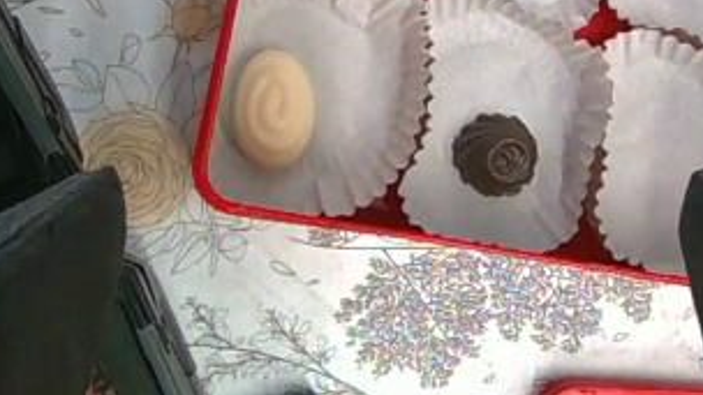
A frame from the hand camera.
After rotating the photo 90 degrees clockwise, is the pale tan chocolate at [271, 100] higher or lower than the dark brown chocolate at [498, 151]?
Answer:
Higher
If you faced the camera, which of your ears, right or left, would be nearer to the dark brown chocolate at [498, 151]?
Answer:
Left
